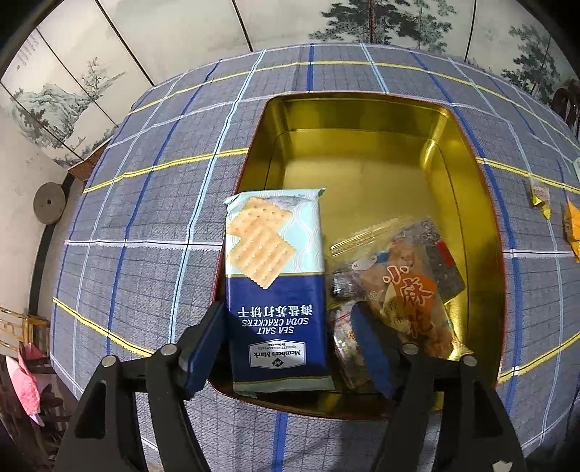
distance camera to the blue-and-pale-green soda cracker packet:
4.5 inches
breadth of the blue-and-pale-green soda cracker packet:
2.1 inches
true distance the blue-and-pale-green soda cracker packet located at (276,287) to the rectangular gold-lined tin located at (363,171):
5.4 inches
